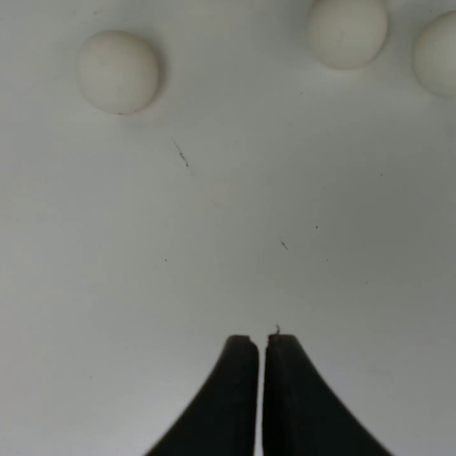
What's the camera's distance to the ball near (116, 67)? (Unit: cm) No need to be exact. 27 centimeters
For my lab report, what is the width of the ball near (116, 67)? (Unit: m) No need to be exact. 0.04 meters
